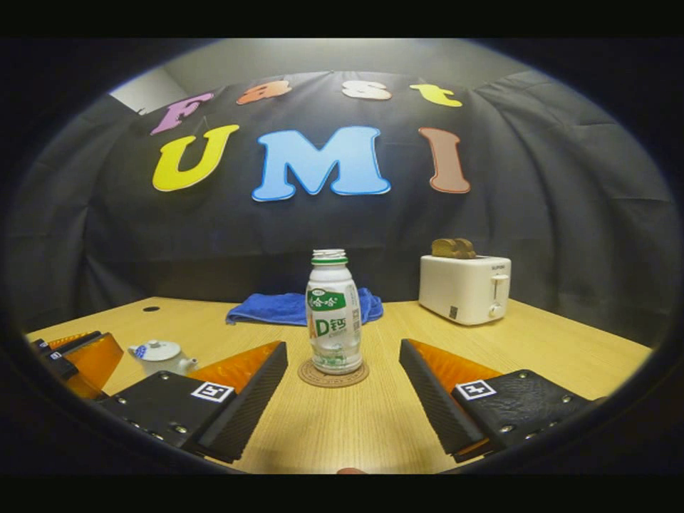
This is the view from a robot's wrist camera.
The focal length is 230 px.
Taking depth into account, what's the distance between the wooden table seen at (526,342) and point (206,218) in cm?
Answer: 85.1
Locate the round coaster and estimate the distance from the camera (cm).
Answer: (328,380), 24.4 centimeters
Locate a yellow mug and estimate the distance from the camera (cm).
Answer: can't see any yellow mug
Estimate depth: point (355,198). I need it in cm.
Answer: 61.5
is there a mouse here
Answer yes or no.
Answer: no
What distance is point (486,160) from the camera at in cm?
Answer: 62.9
Find the green label and give the pixel.
Answer: (326,301)
